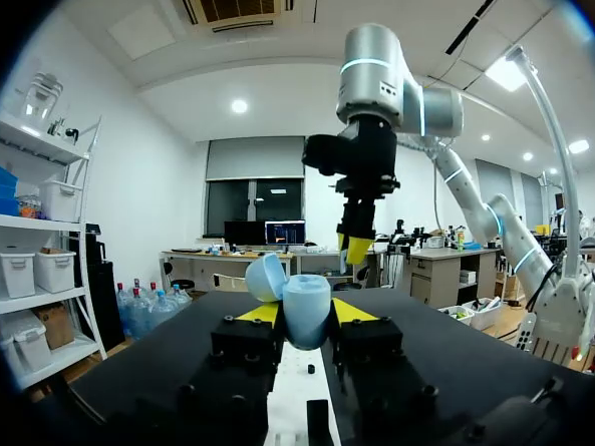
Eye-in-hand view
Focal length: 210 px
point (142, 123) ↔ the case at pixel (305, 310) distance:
271 cm
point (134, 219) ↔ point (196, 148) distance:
177 cm
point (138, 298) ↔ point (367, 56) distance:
200 cm
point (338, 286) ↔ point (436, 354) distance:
198 cm
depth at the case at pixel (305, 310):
10 cm
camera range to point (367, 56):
21 cm
